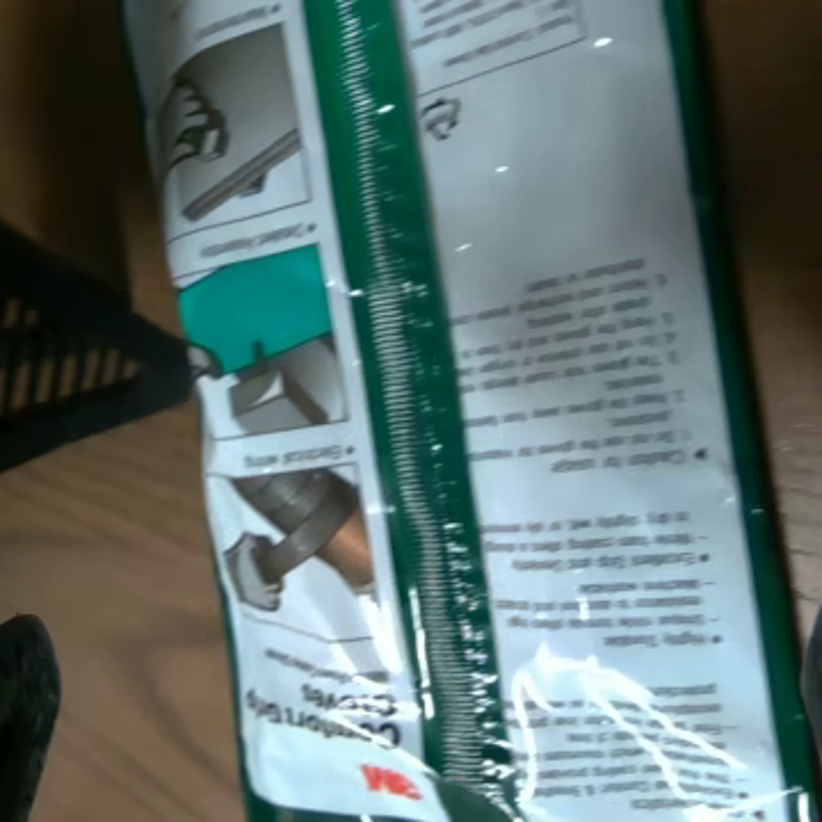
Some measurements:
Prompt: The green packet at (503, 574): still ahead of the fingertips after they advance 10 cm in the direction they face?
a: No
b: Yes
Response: a

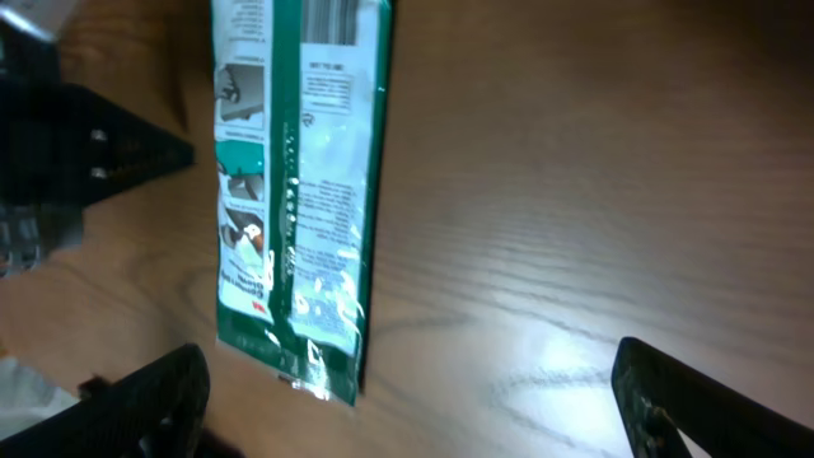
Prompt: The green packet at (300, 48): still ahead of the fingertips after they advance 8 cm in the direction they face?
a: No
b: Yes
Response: b

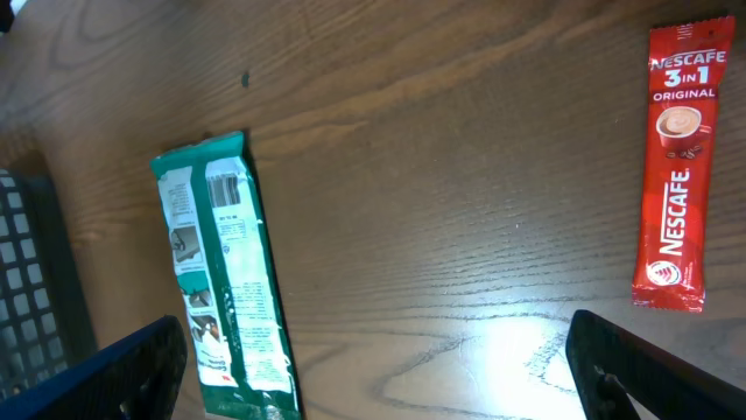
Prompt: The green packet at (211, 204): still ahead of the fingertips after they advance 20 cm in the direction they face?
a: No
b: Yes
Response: b

